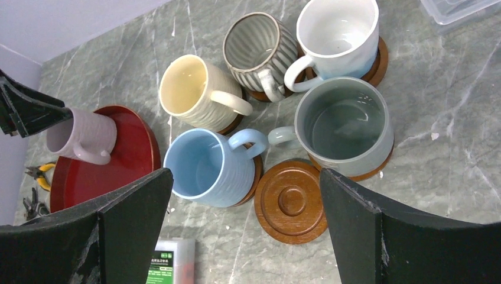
The grey-green cup seen at 341,129 lies to the gripper's right.
Along where the gripper points, the separation between its tips and the grey-green cup seen at 341,129 is six inches.
The left-right offset of the white cup seen at 338,23 with respect to the end effector is four inches to the right.
The TCP must translate sideways to align with the light blue cup seen at 209,162, by three inches to the left.
To bring the tool in line with the striped mug seen at 260,45, nudge it right.
Ignoring sideways offset, the white cup seen at 338,23 is ahead of the fingertips along the approach axis by ten inches.
